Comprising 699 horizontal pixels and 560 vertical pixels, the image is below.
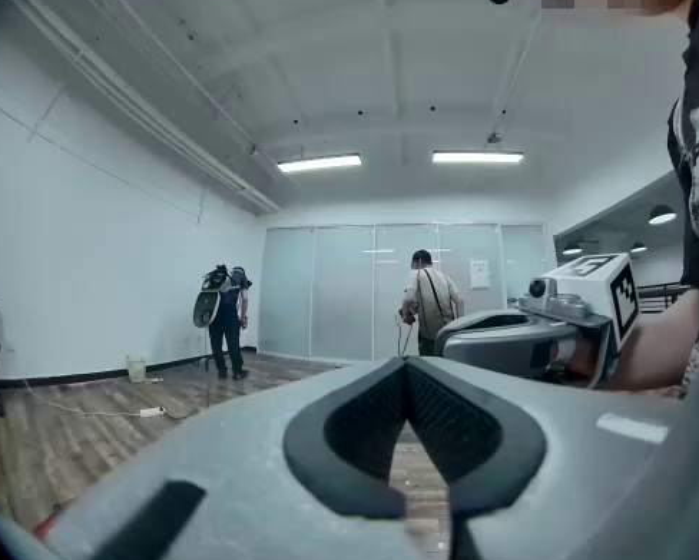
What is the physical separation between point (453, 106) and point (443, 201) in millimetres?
1643

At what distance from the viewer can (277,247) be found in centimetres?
433.6

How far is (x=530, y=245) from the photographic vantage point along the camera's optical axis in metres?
2.942

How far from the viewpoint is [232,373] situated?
9.107 ft

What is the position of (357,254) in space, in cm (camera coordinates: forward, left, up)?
(385.0, -13.3, 45.8)

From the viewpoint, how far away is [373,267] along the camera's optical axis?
374.4 cm

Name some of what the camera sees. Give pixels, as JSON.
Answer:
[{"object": "glass wall", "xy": [363, 287]}]

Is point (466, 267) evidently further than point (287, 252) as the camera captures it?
No

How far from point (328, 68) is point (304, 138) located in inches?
47.63

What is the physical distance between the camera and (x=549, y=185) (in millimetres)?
2747

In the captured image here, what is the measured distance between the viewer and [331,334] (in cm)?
383.3

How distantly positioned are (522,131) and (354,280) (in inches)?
150.04

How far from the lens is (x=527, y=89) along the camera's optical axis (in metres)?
1.612

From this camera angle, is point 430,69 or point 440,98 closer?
point 430,69

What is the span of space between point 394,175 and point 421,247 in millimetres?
1540

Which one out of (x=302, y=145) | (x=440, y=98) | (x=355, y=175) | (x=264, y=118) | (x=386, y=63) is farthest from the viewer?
(x=355, y=175)

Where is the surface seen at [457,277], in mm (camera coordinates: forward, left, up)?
(3302, -1788, 21)

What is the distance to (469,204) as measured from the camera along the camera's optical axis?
334.3cm
